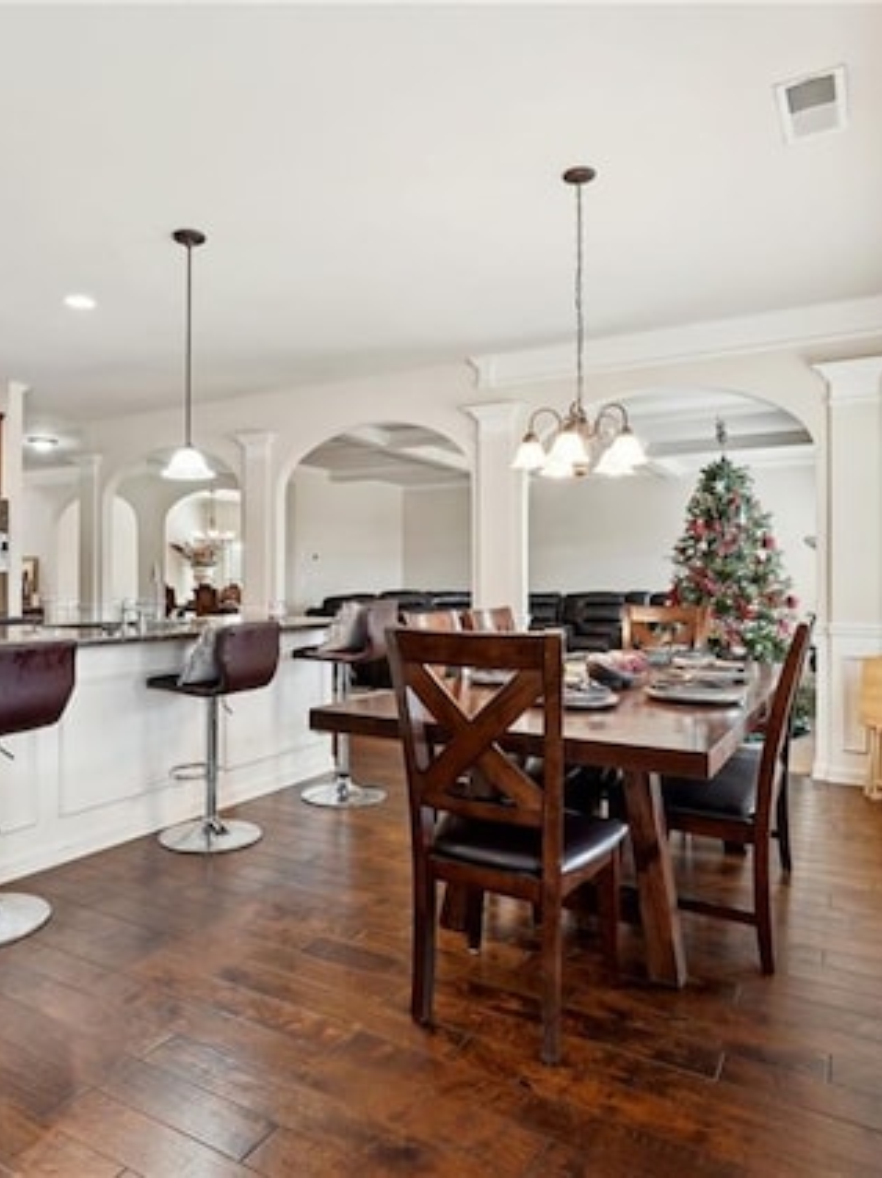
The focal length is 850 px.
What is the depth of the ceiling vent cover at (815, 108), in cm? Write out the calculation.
Edge pixels: (778, 109), (846, 94)
Physical size ≈ 21.3 cm
Size in pixels = √((846 − 778)² + (109 − 94)²) = 70 px
Distance = focal length × physical size / size in pixels = 850 × 21.3 / 70 = 258.6 cm
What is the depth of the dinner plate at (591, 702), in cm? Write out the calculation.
Edge pixels: (563, 700), (618, 700)
Physical size ≈ 16.3 cm
Size in pixels = 618 − 563 = 55 px
Distance = focal length × physical size / size in pixels = 850 × 16.3 / 55 = 251.9 cm
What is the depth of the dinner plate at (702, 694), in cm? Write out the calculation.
Edge pixels: (646, 692), (745, 695)
Physical size ≈ 31.0 cm
Size in pixels = √((745 − 646)² + (695 − 692)²) = 99 px
Distance = focal length × physical size / size in pixels = 850 × 31.0 / 99 = 266.2 cm
